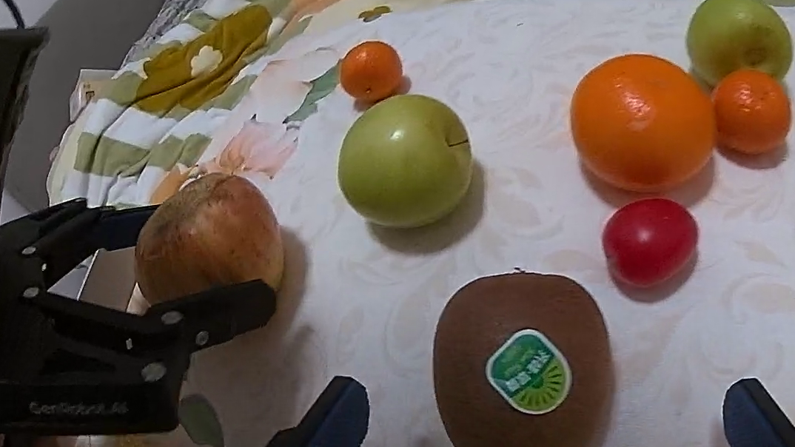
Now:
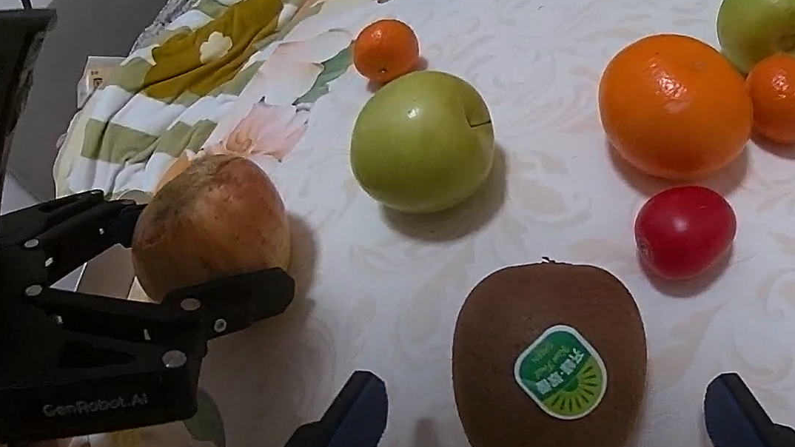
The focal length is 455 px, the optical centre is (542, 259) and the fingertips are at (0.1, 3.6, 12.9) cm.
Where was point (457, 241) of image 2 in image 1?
[440, 254]
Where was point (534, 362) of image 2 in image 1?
[504, 362]
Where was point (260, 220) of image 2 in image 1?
[255, 234]
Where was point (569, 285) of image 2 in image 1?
[537, 293]
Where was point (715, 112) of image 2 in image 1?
[678, 128]
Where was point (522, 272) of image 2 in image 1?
[495, 282]
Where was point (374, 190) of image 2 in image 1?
[361, 207]
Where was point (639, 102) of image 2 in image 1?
[606, 121]
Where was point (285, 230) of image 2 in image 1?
[278, 244]
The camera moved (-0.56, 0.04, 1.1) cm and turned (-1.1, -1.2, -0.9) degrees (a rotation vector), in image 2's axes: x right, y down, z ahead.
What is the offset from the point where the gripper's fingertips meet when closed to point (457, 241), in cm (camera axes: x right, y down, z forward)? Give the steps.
Same point in image 1: (440, 254)
Lens distortion: small
Corrected for the turn = (440, 254) rotated by (1.1, 1.2, 0.9) degrees = (450, 244)
Parallax in x = 450 - 457 = -7 px, too small to triangulate
Depth by eye: about 16.9 cm
Right of the camera = (x - centre x) * depth / focal length = (457 - 542) * 16.9 / 455 = -3.2 cm
Down from the camera = (y - centre y) * depth / focal length = (241 - 259) * 16.9 / 455 = -0.7 cm
Offset = (right, down, depth) - fingertips = (-3.2, -0.7, 16.9) - (0.1, 3.6, 12.9) = (-3.3, -4.3, 4.0) cm
Would closing now pinch that exact spot? no
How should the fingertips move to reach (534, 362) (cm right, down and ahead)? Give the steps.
Same point in image 1: (504, 362)
Lens distortion: small
Corrected for the turn = (504, 362) rotated by (1.1, 1.2, 0.9) degrees = (512, 352)
Parallax in x = 512 - 534 = -22 px
Pixels from centre = 512 - 542 = -30 px
Depth = (focal length * move right - pixels from centre * move ahead) / parallax = (455 * (-0.56) - (-30) * 1.1) / (-22) = (-254.8 - (-33)) / (-22) = -221.8 / (-22) = 10.1 cm
Right of the camera = (x - centre x) * depth / focal length = (534 - 542) * 10.1 / 455 = -0.2 cm
Down from the camera = (y - centre y) * depth / focal length = (362 - 259) * 10.1 / 455 = 2.3 cm
Offset = (right, down, depth) - fingertips = (-0.2, 2.3, 10.1) - (0.1, 3.6, 12.9) = (-0.3, -1.3, -2.8) cm
Would closing now pinch that exact spot? no
